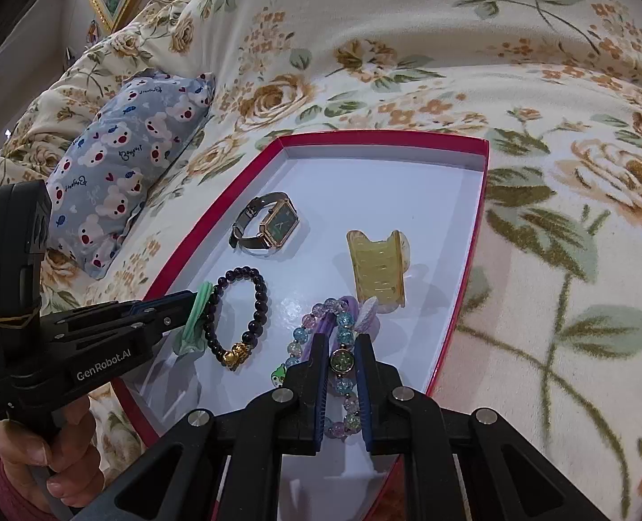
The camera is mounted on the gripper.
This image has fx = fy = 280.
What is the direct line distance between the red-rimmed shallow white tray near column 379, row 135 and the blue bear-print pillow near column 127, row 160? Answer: 53.8 centimeters
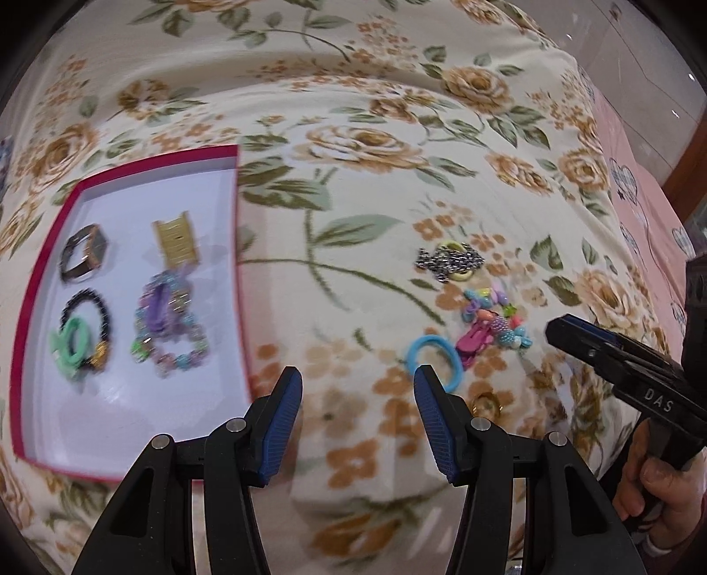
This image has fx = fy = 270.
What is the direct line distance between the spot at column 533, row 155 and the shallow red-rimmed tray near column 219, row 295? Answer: 65.6 centimeters
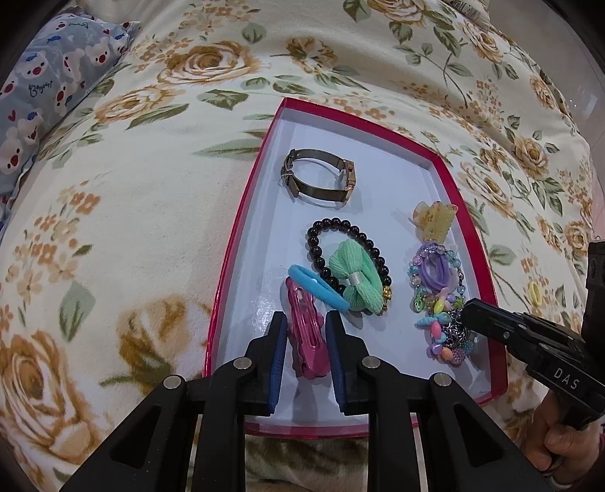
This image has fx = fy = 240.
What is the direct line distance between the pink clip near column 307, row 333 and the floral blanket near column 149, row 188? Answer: 18.0 centimeters
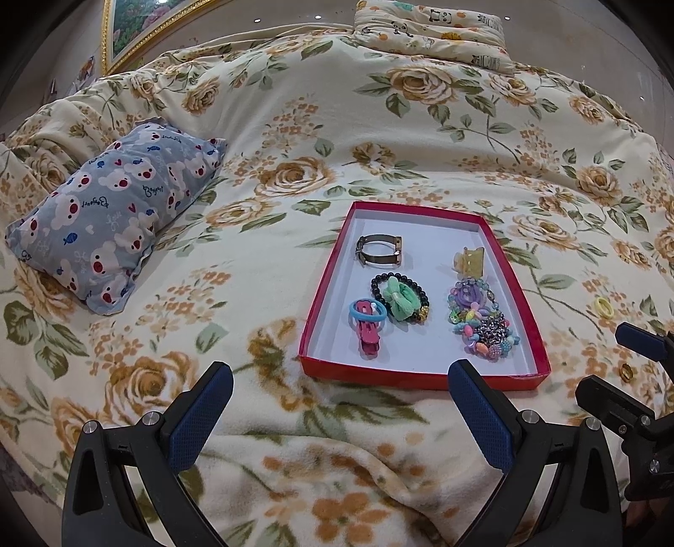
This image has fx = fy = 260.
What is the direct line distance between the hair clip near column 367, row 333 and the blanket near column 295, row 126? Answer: 54.5 centimeters
